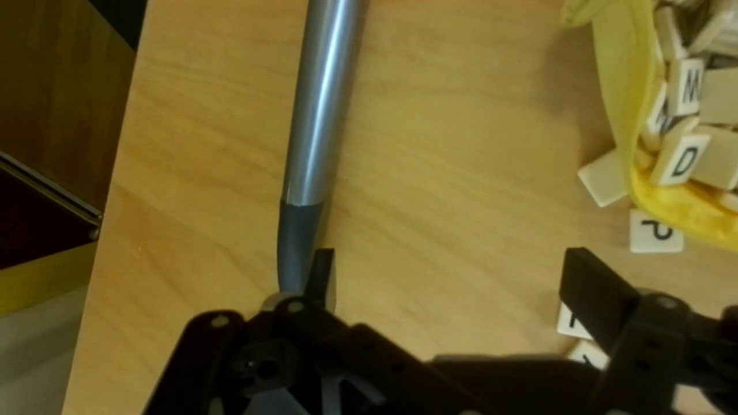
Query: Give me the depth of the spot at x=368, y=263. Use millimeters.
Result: 222 mm
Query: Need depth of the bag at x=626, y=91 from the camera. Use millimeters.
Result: 147 mm
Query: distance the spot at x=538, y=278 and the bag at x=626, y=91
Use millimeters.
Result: 89 mm
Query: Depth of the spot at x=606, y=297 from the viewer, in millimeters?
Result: 130 mm
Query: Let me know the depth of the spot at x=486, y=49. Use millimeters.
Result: 182 mm
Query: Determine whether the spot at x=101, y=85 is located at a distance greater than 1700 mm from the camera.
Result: no
